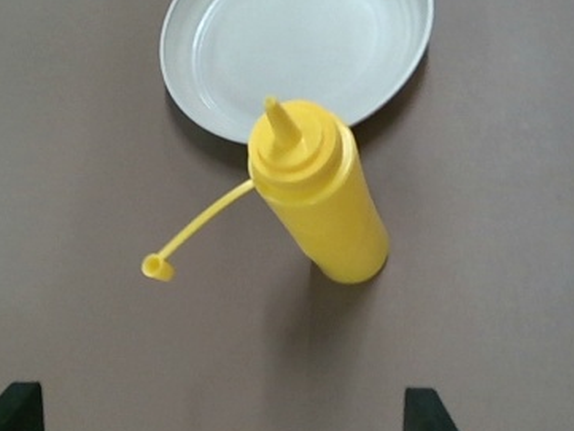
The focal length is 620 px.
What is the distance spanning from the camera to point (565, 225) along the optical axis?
1.171 feet

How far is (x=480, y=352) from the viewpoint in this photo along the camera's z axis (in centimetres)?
34.4

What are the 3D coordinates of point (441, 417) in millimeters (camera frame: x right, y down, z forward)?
(33, 43, 134)

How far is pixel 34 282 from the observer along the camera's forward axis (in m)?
0.430

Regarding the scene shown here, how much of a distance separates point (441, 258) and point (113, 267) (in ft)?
0.706

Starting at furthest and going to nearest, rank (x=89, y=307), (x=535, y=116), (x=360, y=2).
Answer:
(x=360, y=2), (x=89, y=307), (x=535, y=116)

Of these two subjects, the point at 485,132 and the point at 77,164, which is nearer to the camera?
the point at 485,132

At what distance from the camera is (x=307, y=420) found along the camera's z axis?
1.160ft

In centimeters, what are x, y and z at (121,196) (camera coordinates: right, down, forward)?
(-11.9, -1.4, 43.8)

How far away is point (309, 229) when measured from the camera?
289mm

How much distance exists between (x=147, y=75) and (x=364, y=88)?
0.175m

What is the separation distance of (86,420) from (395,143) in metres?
0.261

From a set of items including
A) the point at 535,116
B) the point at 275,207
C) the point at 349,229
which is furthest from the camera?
the point at 535,116

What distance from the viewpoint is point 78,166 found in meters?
0.457

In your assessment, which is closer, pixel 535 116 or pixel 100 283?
pixel 535 116

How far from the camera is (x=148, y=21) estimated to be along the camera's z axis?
0.492m

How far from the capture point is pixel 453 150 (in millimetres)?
389

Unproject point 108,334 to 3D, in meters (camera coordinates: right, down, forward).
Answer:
(-0.116, 0.077, 0.402)

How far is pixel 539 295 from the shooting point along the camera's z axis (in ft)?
1.138

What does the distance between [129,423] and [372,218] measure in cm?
19.5

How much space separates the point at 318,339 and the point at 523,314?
115mm

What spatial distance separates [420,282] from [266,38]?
21.1cm

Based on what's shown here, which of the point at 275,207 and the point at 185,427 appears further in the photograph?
the point at 185,427
